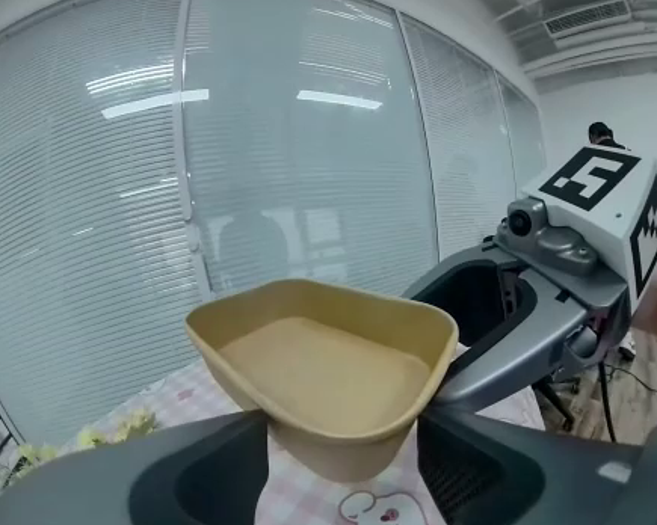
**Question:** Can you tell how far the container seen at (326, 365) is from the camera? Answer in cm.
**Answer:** 12.2 centimetres

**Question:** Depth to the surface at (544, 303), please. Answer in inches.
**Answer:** 3.6 inches

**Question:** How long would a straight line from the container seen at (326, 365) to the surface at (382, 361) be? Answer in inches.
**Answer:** 1.3 inches

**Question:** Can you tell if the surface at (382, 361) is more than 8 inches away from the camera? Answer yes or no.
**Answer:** no

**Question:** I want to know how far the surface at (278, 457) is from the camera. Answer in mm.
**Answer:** 205 millimetres

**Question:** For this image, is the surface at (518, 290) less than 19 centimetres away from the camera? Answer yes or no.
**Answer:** yes

